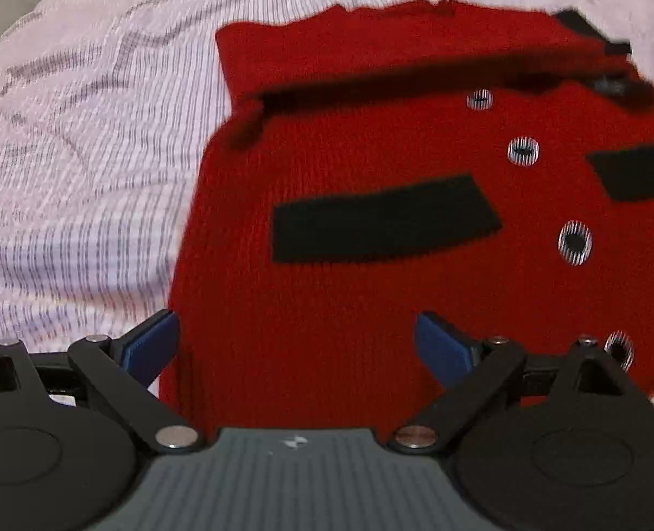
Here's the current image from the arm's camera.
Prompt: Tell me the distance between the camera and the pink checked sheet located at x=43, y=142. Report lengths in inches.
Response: It's 12.5 inches away.

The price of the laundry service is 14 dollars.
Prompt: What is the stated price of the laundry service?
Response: 14 dollars

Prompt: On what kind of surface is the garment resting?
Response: It is resting on a pale fabric sheet with a pattern of thin lines.

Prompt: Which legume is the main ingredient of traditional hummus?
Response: Chickpeas

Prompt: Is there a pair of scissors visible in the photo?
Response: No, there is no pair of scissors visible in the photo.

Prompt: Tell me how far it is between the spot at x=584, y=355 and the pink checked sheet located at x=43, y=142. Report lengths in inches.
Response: Approximately 17.2 inches.

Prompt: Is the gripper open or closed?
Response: The gripper is open.

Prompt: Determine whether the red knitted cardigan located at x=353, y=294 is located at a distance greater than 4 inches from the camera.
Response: yes

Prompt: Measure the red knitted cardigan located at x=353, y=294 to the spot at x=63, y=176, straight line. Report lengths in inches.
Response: About 10.8 inches apart.

